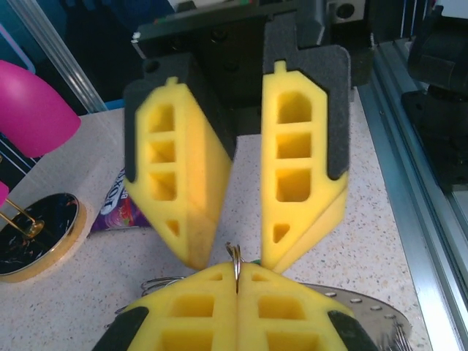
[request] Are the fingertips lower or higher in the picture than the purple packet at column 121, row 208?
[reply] Lower.
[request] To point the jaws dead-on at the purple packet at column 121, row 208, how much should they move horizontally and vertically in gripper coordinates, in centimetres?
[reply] Left 16.9 centimetres, then down 15.6 centimetres.
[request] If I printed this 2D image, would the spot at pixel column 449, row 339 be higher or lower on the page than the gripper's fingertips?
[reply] Lower.
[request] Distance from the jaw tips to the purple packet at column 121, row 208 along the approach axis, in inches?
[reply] 10.7 inches.
